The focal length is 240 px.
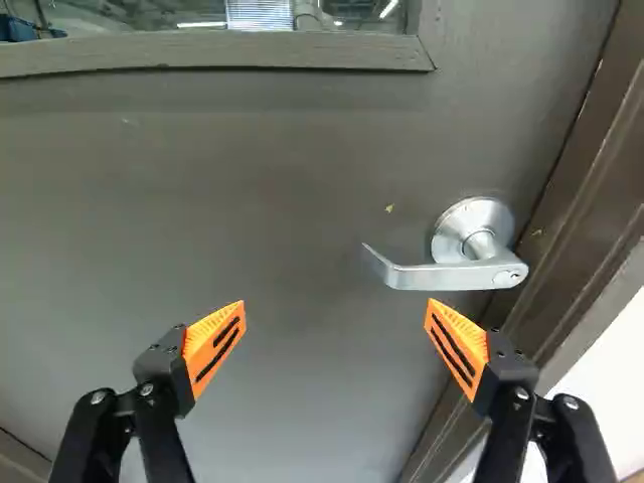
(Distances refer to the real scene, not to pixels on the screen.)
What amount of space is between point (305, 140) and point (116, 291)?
0.916 ft

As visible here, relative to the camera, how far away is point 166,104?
0.184m

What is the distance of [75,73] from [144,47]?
0.207 ft

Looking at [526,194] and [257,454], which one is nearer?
[526,194]

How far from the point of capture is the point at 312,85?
0.601 ft

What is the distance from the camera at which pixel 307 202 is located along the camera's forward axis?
232 millimetres

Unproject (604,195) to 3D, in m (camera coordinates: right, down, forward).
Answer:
(0.224, -0.046, 0.188)

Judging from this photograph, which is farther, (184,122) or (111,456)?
(184,122)

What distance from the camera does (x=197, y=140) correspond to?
19.9 cm

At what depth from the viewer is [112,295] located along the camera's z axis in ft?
0.921

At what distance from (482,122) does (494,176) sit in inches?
2.10

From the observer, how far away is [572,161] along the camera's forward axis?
0.680 feet

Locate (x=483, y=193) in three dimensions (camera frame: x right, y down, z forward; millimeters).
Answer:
(152, -57, 236)

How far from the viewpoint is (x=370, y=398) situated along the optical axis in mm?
430

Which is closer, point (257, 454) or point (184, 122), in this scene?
point (184, 122)

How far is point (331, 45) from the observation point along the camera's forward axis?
164 millimetres

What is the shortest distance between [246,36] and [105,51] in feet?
0.325

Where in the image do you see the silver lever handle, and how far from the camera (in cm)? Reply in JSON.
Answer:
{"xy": [453, 275], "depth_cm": 20.2}
